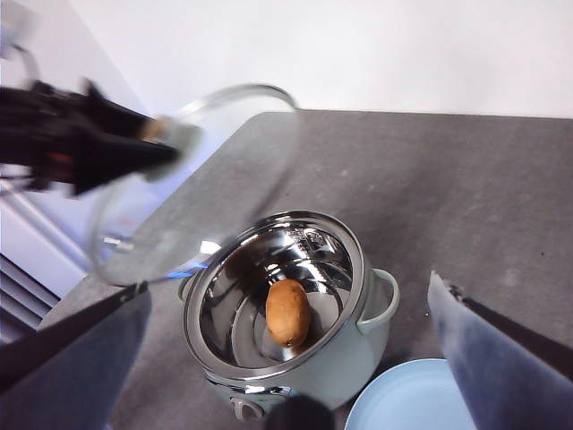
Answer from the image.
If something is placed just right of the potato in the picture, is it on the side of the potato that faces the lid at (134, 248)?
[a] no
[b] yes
a
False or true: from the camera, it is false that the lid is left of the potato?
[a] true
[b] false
b
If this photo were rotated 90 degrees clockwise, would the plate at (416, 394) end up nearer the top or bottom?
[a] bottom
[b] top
a
